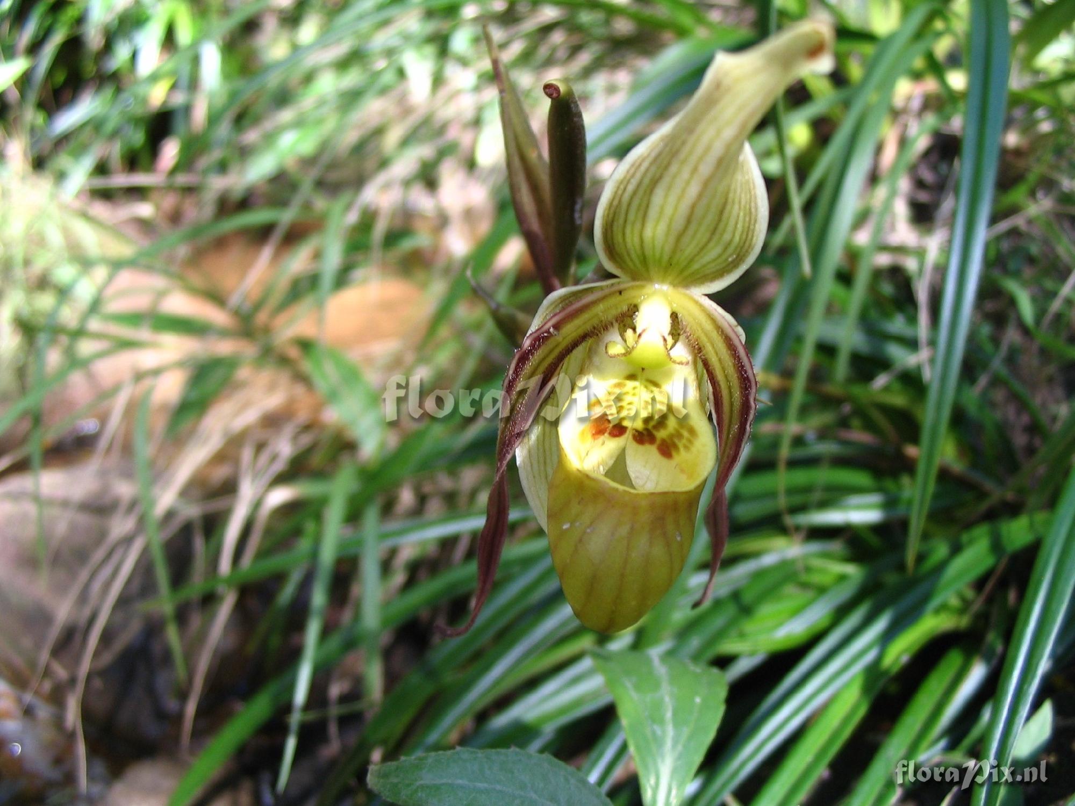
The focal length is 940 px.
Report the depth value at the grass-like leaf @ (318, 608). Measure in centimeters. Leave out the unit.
25.4
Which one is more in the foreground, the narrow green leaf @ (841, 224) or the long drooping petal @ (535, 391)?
long drooping petal
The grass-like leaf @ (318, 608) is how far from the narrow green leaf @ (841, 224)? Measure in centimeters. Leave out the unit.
16.6
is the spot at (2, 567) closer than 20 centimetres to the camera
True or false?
false
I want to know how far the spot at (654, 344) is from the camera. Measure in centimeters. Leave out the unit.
18.6
